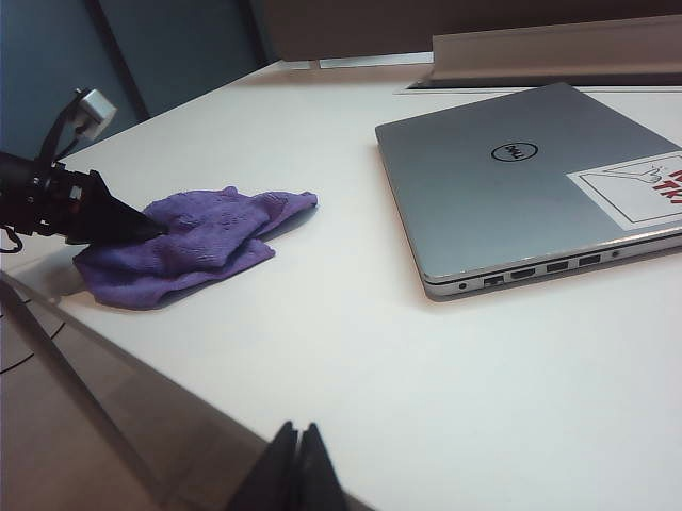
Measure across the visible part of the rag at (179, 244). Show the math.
True span ≈ 21.4 cm
Opposite edges: (85, 283), (307, 191)
Span in pixels = √((307 − 85)² + (283 − 191)²) = 240 px
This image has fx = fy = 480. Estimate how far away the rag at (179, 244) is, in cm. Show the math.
Depth = focal length × true span / span in pixels = 480 × 21.4 / 240 = 42.8 cm
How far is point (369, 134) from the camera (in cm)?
63.5
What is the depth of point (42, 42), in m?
2.164
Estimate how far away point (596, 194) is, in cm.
36.1
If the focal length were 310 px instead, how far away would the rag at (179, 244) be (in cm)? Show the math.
Depth = focal length × true span / span in pixels = 310 × 21.4 / 240 = 27.6 cm
